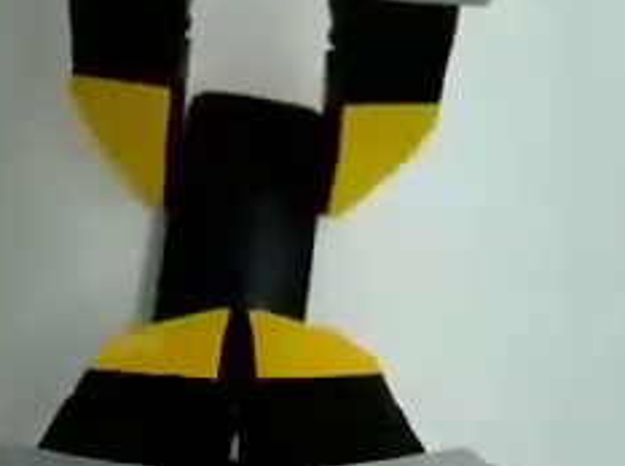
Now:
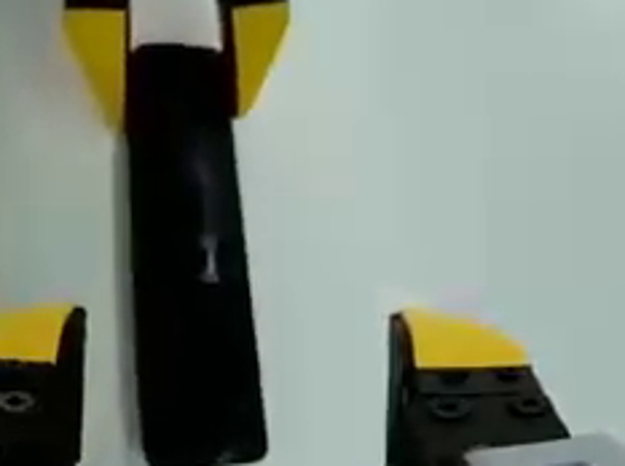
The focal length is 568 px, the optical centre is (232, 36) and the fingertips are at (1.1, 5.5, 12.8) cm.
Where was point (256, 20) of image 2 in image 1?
[383, 119]
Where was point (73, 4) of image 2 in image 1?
[83, 67]
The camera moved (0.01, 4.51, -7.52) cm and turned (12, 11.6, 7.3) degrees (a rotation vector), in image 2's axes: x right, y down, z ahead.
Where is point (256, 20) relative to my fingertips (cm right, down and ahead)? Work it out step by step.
Match in image 1: (383, 119)
Lens distortion: small
With the camera's turn undone = (383, 119) rotated by (-12, -11.6, -7.3) degrees = (286, 228)
Shift in y = 228 - 20 = 208 px
Pixels from centre = 228 - 36 = 192 px
Depth = (focal length × move down - pixels from centre × move ahead) / shift = (568 × 4.51 - 192 × (-7.52)) / 208 = (2561.68 - (-1443.84)) / 208 = 4005.52 / 208 = 19.3 cm
Right of the camera = (x - centre x) × depth / focal length = (256 - 232) × 19.3 / 568 = 0.8 cm
Down from the camera = (y - centre y) × depth / focal length = (20 - 36) × 19.3 / 568 = -0.5 cm
From the fingertips = (right, down, depth) - fingertips = (0.8, -0.5, 19.3) - (1.1, 5.5, 12.8) = (-0.3, -6.0, 6.5) cm
Between the fingers? no
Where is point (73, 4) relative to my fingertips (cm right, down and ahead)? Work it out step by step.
Match in image 1: (83, 67)
Lens distortion: small
With the camera's turn undone = (83, 67) rotated by (-12, -11.6, -7.3) degrees = (-44, 226)
Shift in y = 226 - 4 = 222 px
Pixels from centre = 226 - 36 = 190 px
Depth = (focal length × move down - pixels from centre × move ahead) / shift = (568 × 4.51 - 190 × (-7.52)) / 222 = (2561.68 - (-1428.8)) / 222 = 3990.48 / 222 = 18.0 cm
Right of the camera ≈ -5.2 cm
Down from the camera ≈ -1.1 cm
From the fingertips = (right, down, depth) - fingertips = (-5.2, -1.1, 18.0) - (1.1, 5.5, 12.8) = (-6.3, -6.6, 5.2) cm
Between the fingers? no
